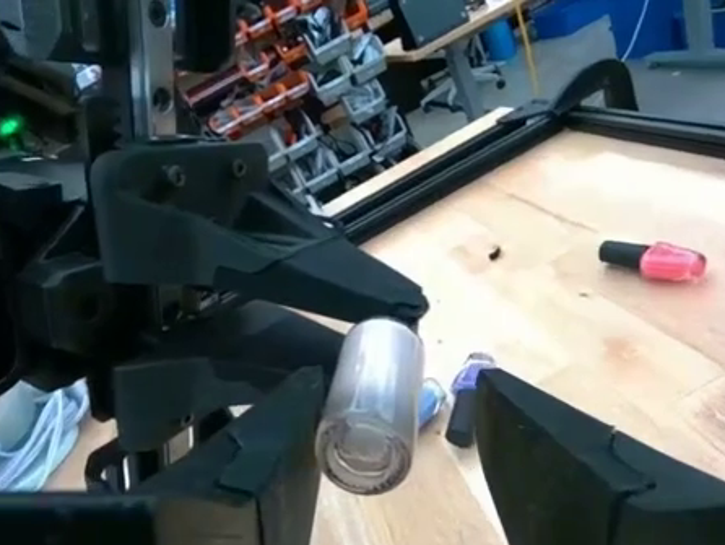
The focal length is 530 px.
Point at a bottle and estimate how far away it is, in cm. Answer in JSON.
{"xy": [369, 417], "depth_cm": 9.3}
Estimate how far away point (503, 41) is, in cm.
343.3
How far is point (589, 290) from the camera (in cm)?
35.1
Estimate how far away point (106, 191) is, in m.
0.117
